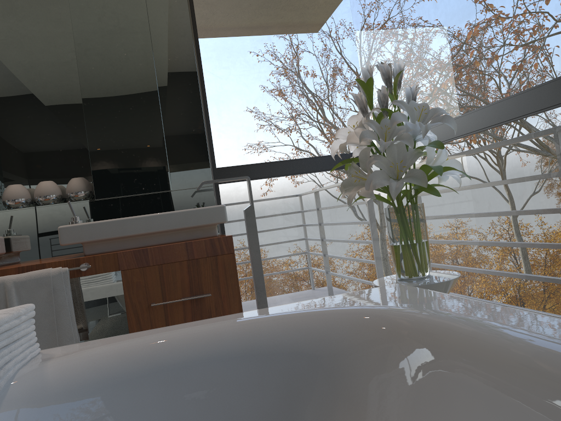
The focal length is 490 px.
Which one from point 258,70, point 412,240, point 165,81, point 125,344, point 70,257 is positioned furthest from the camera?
point 258,70

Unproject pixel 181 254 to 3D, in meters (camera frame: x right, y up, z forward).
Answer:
(-0.45, -0.22, 2.19)

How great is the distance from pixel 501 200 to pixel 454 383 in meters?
3.12

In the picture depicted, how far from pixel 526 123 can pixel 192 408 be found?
11.8 m

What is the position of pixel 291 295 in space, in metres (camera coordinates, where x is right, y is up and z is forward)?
(0.19, -1.59, 8.57)

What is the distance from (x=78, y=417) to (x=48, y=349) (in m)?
0.28

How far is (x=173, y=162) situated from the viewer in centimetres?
266

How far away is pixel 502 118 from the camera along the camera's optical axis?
183 cm

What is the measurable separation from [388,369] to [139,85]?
2.10 m

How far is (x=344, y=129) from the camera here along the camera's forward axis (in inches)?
69.2

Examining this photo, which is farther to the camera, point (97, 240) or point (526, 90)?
point (97, 240)

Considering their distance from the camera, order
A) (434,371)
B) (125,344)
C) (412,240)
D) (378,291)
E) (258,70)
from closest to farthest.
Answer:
(434,371) → (125,344) → (378,291) → (412,240) → (258,70)

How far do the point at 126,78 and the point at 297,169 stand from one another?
3.50ft

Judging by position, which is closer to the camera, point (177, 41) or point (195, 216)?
point (195, 216)

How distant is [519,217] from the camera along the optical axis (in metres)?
3.57

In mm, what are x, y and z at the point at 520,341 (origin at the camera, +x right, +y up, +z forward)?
(406, -230, 823)

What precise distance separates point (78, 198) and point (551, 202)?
2.98 m

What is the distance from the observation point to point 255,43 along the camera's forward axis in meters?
5.45

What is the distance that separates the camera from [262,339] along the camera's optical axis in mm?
1236

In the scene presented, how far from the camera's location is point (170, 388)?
1160 mm

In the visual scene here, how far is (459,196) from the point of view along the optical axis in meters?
4.15

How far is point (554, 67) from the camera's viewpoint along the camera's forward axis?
3241 millimetres

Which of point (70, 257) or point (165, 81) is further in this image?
point (165, 81)
